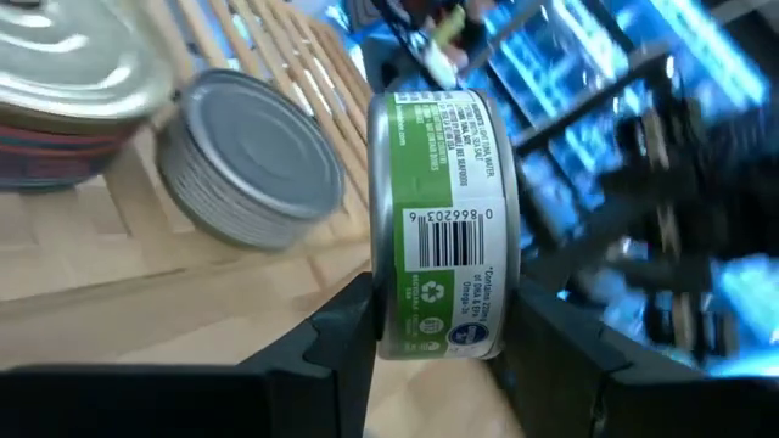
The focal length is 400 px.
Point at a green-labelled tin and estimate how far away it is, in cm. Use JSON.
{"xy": [444, 202], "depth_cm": 8.9}
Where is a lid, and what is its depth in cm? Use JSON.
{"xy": [263, 144], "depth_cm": 17.7}
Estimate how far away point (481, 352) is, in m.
0.099
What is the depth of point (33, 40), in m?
0.114
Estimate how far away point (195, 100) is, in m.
0.160
